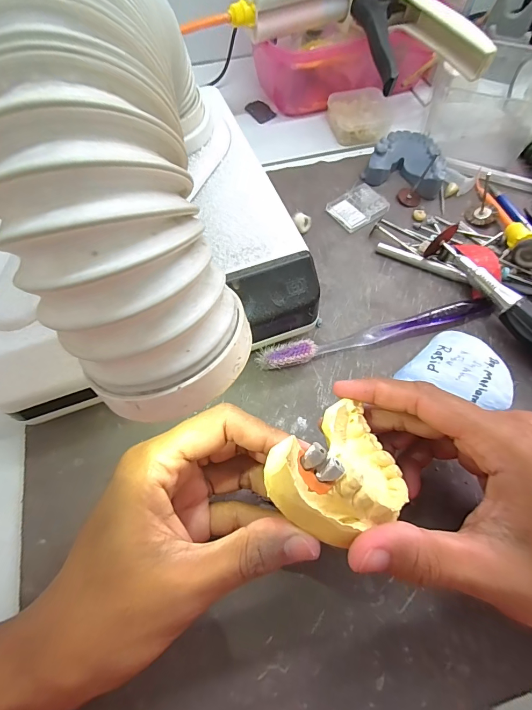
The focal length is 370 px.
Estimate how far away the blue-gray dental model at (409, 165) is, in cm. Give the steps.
Edge pixels: (371, 154), (446, 172)
Physical size ≈ 6.9 cm
Size in the image = √((446 − 371)² + (172 − 154)²) = 77 px
Distance from the camera = focal length × physical size ÷ size in the image = 370 × 6.9 ÷ 77 = 33.2 cm
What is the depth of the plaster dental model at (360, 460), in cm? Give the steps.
Edge pixels: (328, 408), (396, 520)
Physical size ≈ 5.8 cm
Size in the image = √((396 − 328)² + (520 − 408)²) = 131 px
Distance from the camera = focal length × physical size ÷ size in the image = 370 × 5.8 ÷ 131 = 16.4 cm
